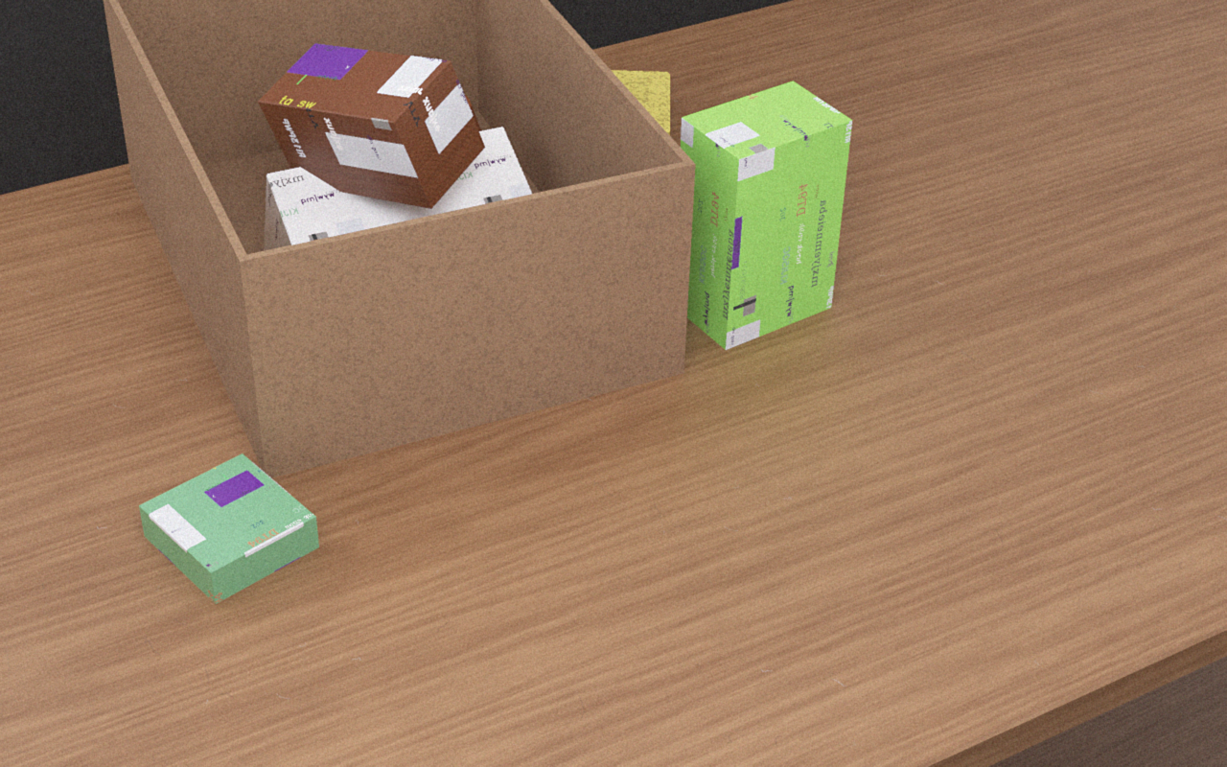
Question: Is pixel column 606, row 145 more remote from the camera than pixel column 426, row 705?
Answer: Yes

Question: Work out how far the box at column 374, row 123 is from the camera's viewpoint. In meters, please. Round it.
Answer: 1.2

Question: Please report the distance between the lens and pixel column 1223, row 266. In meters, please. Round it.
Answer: 1.4

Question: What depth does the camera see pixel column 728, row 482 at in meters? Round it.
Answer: 1.2

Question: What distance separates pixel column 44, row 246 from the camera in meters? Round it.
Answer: 1.4

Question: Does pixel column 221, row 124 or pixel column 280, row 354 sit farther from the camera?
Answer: pixel column 221, row 124

